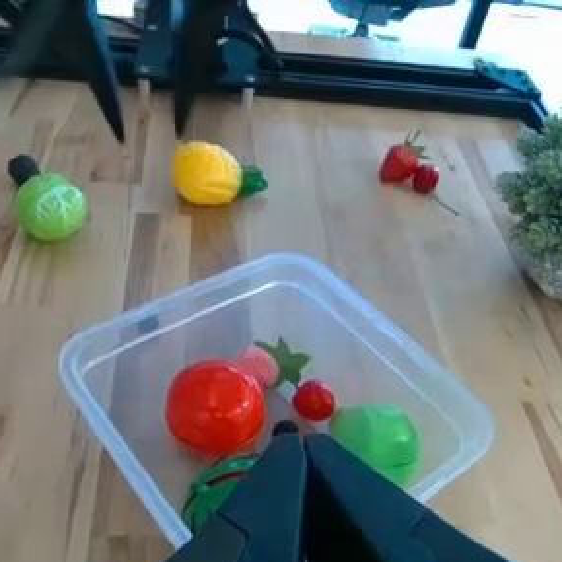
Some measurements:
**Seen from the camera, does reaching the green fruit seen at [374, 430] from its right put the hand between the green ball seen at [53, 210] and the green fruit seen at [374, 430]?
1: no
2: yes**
1

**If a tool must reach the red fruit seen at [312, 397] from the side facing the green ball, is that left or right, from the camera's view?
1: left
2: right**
1

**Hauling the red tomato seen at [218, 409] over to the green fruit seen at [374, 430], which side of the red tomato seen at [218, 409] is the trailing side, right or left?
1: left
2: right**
1

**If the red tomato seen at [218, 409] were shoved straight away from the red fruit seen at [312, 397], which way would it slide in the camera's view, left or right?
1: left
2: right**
1

